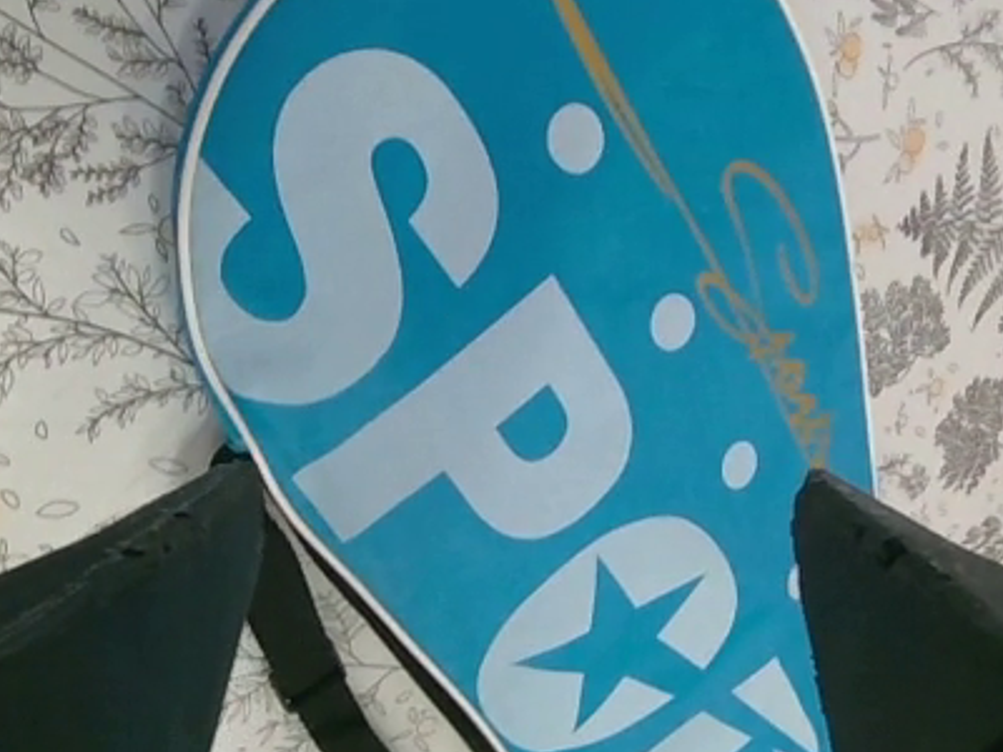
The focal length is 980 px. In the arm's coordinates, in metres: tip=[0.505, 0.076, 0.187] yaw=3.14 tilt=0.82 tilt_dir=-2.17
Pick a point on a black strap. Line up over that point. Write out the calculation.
Black strap: pixel (309, 673)
Where the gripper would land: (248, 331)
Offset right in the picture ≈ 0.020 m
Offset up in the picture ≈ -0.121 m
Picture right, in the arm's axes = (cos(yaw), sin(yaw)) = (cos(3.14), sin(3.14)) = (-1.000, 0.002)
Picture up, in the arm's axes = (-sin(yaw), cos(yaw)) = (-0.002, -1.000)
Move = offset right × picture right + offset up × picture up = 0.020 × (-1.000, 0.002) + (-0.121) × (-0.002, -1.000) = (-0.020, 0.121) m
Target = tip + move = (0.505, 0.076) + (-0.020, 0.121) = (0.485, 0.197) m
Distance to move = √((-0.020)² + 0.121²) = 0.123 m
Lined up before moving (within 0.02 m)? 0.123 ≥ 0.02, so no
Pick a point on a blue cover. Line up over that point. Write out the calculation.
Blue cover: pixel (520, 304)
Where the gripper would land: (248, 331)
Offset right in the picture ≈ 0.082 m
Offset up in the picture ≈ 0.003 m
Picture right, in the arm's axes = (cos(yaw), sin(yaw)) = (cos(3.14), sin(3.14)) = (-1.000, 0.002)
Picture up, in the arm's axes = (-sin(yaw), cos(yaw)) = (-0.002, -1.000)
Move = offset right × picture right + offset up × picture up = 0.082 × (-1.000, 0.002) + 0.003 × (-0.002, -1.000) = (-0.082, -0.003) m
Target = tip + move = (0.505, 0.076) + (-0.082, -0.003) = (0.423, 0.073) m
Distance to move = √((-0.082)² + (-0.003)²) = 0.082 m
Lined up before moving (within 0.02 m)? 0.082 ≥ 0.02, so no
